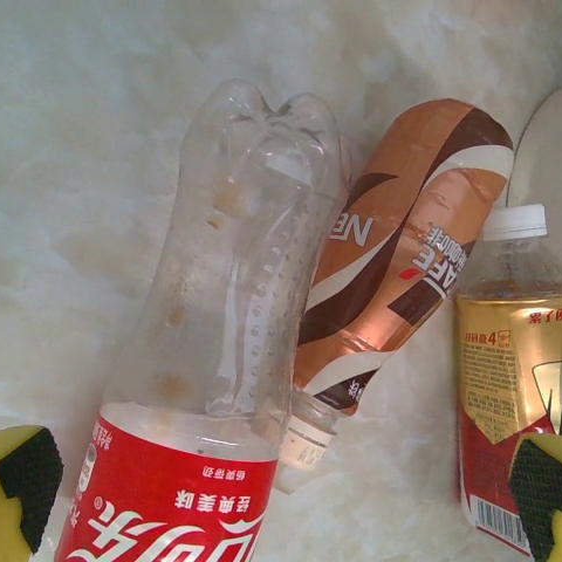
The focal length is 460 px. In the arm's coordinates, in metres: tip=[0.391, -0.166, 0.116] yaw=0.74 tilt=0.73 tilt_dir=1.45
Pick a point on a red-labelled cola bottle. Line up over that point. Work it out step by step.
Red-labelled cola bottle: at (177, 504)
Spot straight below the gripper: (197, 405)
Offset right in the image ≈ -0.007 m
Offset up in the image ≈ -0.026 m
Image right, in the arm's axes = (cos(yaw), sin(yaw)) = (cos(0.74), sin(0.74)) = (0.738, 0.674)
Image up, in the arm's axes = (-sin(yaw), cos(yaw)) = (-0.674, 0.738)
Move = offset right * image right + offset up * image up = -0.007 * (0.738, 0.674) + (-0.026) * (-0.674, 0.738) = (0.012, -0.024) m
Goal = tip + move = (0.391, -0.166) + (0.012, -0.024) = (0.403, -0.190) m
Length of the move = sqrt(0.012^2 + (-0.024)^2) = 0.027 m
Lined up before moving (within 0.02 m)? 0.027 >= 0.02, so no
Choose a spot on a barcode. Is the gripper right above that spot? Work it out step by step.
Barcode: at (495, 515)
Spot straight below the gripper: (197, 405)
Offset right in the image ≈ 0.177 m
Offset up in the image ≈ -0.089 m
Image right, in the arm's axes = (cos(yaw), sin(yaw)) = (cos(0.74), sin(0.74)) = (0.738, 0.674)
Image up, in the arm's axes = (-sin(yaw), cos(yaw)) = (-0.674, 0.738)
Move = offset right * image right + offset up * image up = 0.177 * (0.738, 0.674) + (-0.089) * (-0.674, 0.738) = (0.191, 0.054) m
Goal = tip + move = (0.391, -0.166) + (0.191, 0.054) = (0.582, -0.112) m
Length of the move = sqrt(0.191^2 + 0.054^2) = 0.198 m
Lined up (within 0.02 m)? 0.198 >= 0.02, so no
